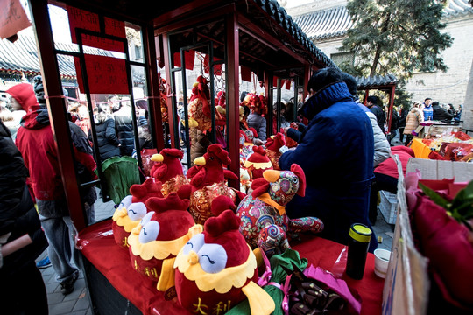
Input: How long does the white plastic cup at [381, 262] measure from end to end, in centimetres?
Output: 11.1 cm
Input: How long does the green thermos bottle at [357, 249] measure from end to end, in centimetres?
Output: 21.3 cm
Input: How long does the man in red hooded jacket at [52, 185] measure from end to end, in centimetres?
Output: 141.9 cm
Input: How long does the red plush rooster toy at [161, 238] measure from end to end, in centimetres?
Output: 33.7 cm
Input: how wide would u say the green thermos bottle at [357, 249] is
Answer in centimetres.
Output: 7.2 cm
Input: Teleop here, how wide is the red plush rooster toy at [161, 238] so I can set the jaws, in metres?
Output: 0.205 m
